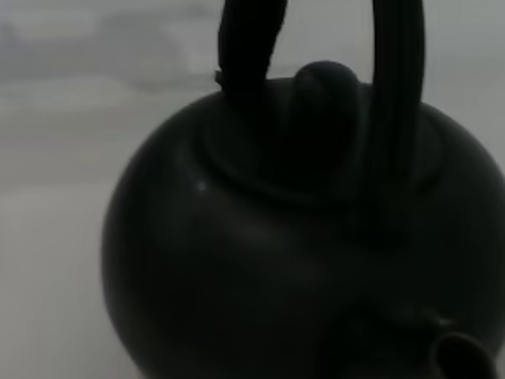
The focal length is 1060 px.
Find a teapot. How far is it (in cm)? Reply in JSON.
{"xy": [312, 277], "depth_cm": 27.2}
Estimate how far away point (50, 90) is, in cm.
49.9
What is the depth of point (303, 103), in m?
0.28
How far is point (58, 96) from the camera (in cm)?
49.6
